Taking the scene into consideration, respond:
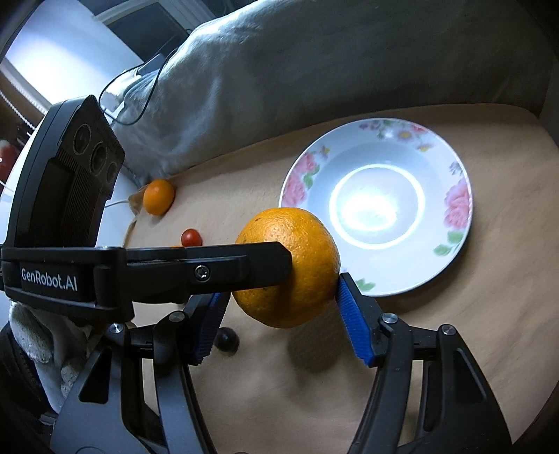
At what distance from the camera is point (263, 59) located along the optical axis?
0.178m

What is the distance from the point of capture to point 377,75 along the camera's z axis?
0.175m

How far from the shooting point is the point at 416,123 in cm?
19.0

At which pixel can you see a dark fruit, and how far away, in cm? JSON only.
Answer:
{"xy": [227, 341], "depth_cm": 18.6}

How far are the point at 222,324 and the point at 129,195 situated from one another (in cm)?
44.1

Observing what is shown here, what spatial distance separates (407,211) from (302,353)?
15.5cm

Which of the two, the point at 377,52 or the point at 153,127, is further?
the point at 153,127

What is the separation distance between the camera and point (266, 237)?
0.110 m

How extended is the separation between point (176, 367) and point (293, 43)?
9.84 inches

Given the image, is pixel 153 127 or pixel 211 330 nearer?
pixel 211 330

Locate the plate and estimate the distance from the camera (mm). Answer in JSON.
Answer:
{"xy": [377, 210], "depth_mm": 184}

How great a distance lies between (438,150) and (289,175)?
15.3cm

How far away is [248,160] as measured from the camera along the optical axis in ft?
1.039

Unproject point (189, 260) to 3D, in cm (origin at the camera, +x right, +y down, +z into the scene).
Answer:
(-3.0, 1.3, 6.7)

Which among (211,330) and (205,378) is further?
(205,378)

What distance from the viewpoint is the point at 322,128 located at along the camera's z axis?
0.251 meters

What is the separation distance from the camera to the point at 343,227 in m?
0.194

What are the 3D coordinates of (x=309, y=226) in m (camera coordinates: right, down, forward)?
(0.015, 0.003, 0.110)

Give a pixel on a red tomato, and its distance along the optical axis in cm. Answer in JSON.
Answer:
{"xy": [190, 237], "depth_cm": 28.0}

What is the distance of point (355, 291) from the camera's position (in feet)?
0.306
